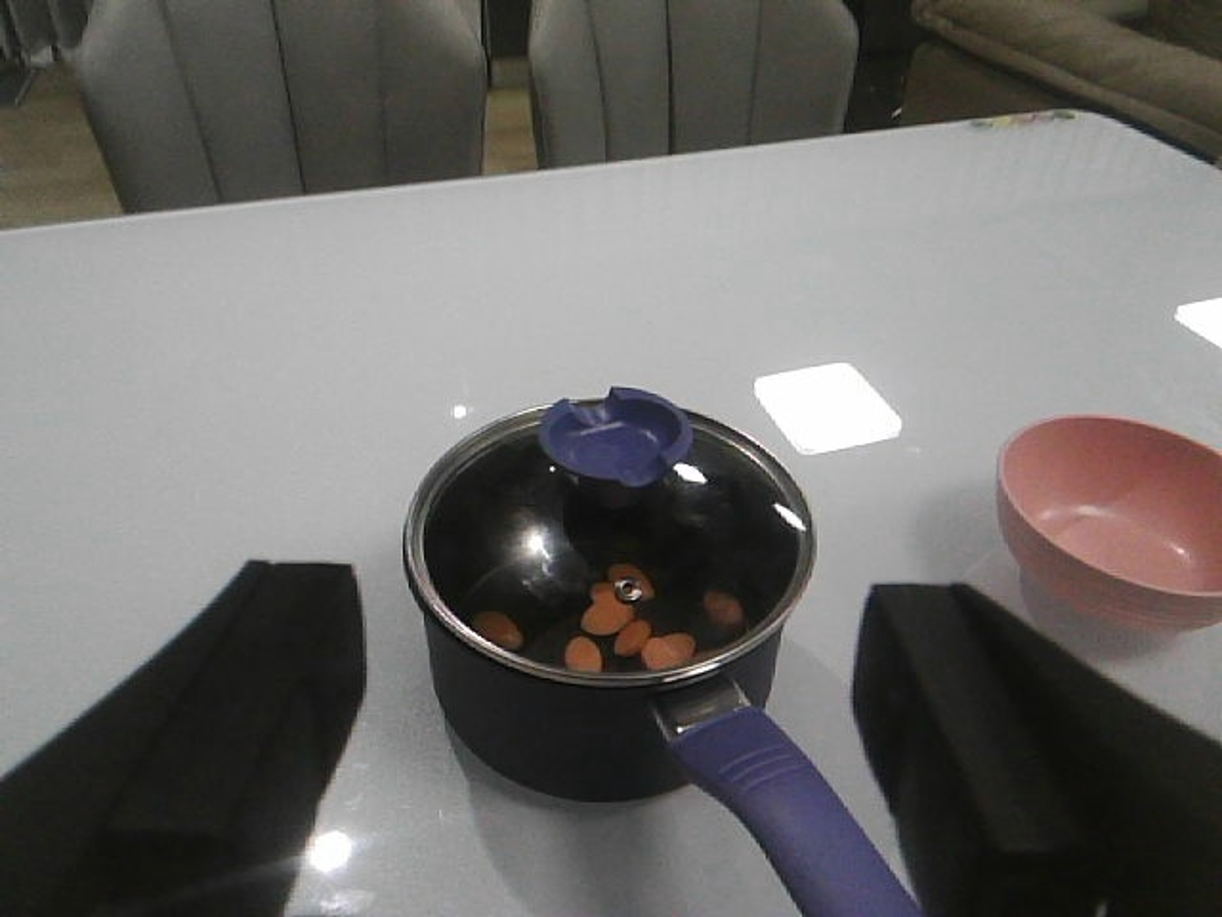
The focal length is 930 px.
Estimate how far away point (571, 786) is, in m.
0.385
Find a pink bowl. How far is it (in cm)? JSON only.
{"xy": [1110, 501], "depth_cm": 51.3}
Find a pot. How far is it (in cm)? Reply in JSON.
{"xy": [673, 533], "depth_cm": 38.7}
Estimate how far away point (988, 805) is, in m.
0.079
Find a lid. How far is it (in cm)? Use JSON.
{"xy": [625, 478], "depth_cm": 35.7}
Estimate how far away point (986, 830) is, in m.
0.077
